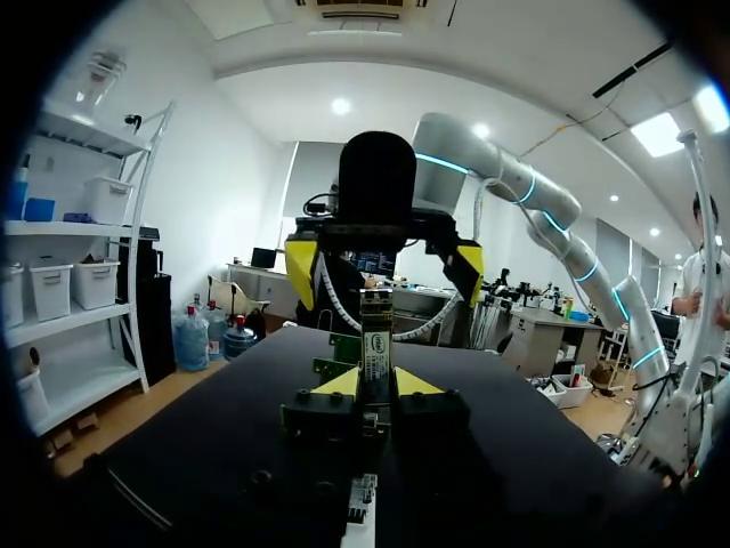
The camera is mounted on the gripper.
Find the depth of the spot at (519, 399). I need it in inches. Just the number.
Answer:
16.0
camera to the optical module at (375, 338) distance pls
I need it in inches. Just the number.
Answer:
4.4
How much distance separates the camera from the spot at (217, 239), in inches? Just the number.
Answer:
84.7
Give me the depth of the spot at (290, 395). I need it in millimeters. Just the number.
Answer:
352
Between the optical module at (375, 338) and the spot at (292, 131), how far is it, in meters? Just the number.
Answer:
3.378
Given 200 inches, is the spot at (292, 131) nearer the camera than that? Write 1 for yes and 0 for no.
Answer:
1
